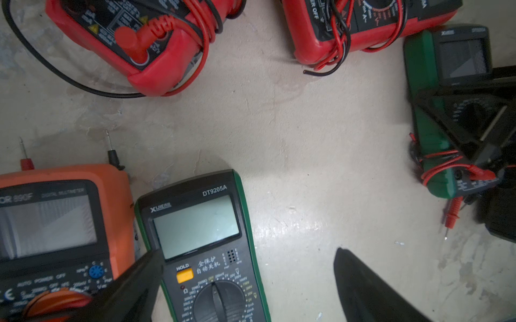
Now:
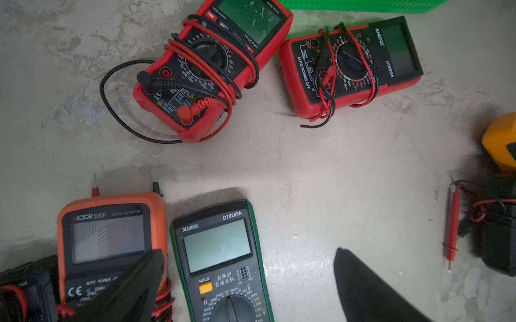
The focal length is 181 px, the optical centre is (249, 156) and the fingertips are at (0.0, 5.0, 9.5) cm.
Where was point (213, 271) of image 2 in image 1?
[194, 256]
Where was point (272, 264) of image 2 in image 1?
[264, 242]
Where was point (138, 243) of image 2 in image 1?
[85, 231]
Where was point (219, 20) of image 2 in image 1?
out of view
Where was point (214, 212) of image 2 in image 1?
[191, 187]
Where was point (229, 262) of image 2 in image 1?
[213, 245]
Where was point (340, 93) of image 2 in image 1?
[357, 28]
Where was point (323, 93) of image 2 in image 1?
[337, 24]
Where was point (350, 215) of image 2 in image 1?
[354, 185]
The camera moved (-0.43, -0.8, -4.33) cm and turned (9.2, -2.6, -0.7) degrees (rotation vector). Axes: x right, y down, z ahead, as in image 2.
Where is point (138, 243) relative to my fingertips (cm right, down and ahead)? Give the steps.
Match in image 1: (85, 231)
Lens distortion: small
Corrected for the turn = (85, 231) rotated by (-9.2, 2.6, 0.7) degrees = (86, 262)
Disparity in x = 86 - 138 = -52 px
Pixels from centre = 86 - 249 = -163 px
Depth = (focal length · move right - pixels from centre · move ahead) / disparity = (181 · (-0.43) - (-163) · (-4.33)) / (-52) = (-77.83 - 705.79) / (-52) = -783.62 / (-52) = 15.1 cm
Right of the camera ≈ -9.3 cm
Down from the camera ≈ 6.9 cm
From the fingertips = (right, down, depth) - fingertips = (-9.3, 6.9, 15.1) - (0.0, 5.0, 9.5) = (-9.3, 1.9, 5.6) cm
Between the fingers? no
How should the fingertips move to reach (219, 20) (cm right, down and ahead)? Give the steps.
Match in image 1: out of view, so can't triangulate
Depth ≈ 17.6 cm
Right of the camera ≈ -2.9 cm
Down from the camera ≈ -12.4 cm
From the fingertips = (right, down, depth) - fingertips = (-2.9, -12.4, 17.6) - (0.0, 5.0, 9.5) = (-2.9, -17.4, 8.1) cm
Between the fingers? no
